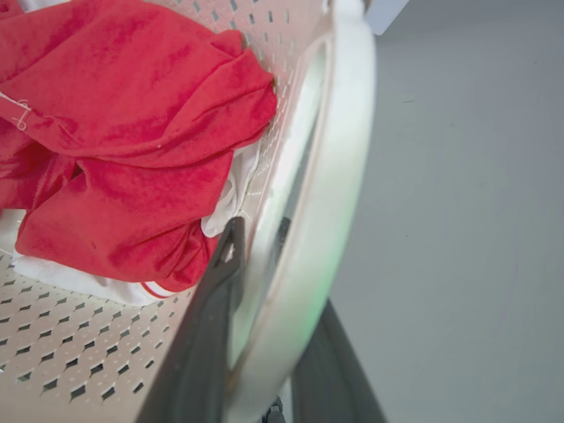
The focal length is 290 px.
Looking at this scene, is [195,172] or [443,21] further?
[443,21]

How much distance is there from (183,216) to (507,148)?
1.584ft

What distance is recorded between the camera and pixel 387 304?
0.424 meters

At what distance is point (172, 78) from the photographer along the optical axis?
196 millimetres

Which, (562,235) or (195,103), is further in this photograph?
(562,235)

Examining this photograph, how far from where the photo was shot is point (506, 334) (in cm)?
43.4

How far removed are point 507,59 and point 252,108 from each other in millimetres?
466

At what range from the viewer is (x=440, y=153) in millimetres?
442

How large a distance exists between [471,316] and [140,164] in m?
0.476

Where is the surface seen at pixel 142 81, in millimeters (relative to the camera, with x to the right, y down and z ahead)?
(-99, -92, 195)

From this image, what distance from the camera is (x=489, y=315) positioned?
1.426ft

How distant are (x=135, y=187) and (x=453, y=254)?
16.95 inches

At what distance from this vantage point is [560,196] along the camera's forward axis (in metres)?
0.454

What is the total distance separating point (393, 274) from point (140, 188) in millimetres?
360

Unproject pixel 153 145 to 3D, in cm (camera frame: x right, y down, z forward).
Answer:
(-8.7, -4.5, 18.8)

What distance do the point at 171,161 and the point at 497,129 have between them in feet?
1.572

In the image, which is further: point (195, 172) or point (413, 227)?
point (413, 227)

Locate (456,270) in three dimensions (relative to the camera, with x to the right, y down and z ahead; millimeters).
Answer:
(248, 85, 435)

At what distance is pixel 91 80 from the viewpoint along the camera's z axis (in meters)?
0.192

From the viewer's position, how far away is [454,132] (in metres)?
0.445

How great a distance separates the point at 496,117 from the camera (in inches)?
17.72
